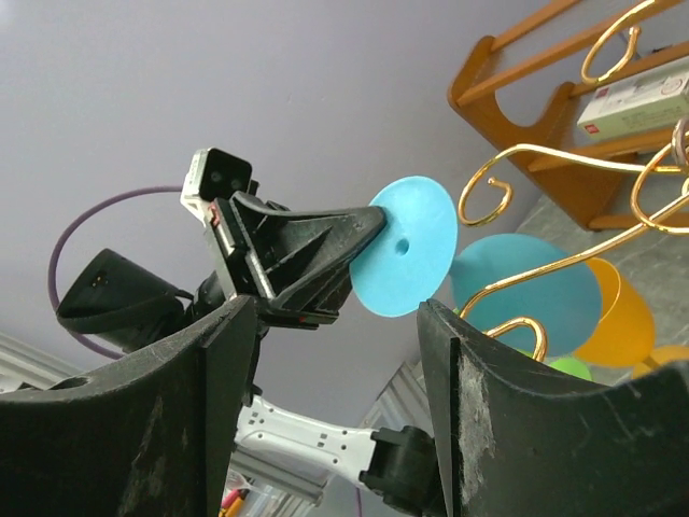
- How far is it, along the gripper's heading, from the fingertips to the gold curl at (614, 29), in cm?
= 16.0
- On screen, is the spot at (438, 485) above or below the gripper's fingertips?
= below
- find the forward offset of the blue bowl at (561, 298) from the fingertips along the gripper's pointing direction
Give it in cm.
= 6.3
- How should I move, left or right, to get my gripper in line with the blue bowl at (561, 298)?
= right
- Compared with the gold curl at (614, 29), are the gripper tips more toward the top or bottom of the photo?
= bottom
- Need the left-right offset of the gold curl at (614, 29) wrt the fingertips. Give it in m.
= right by 0.146
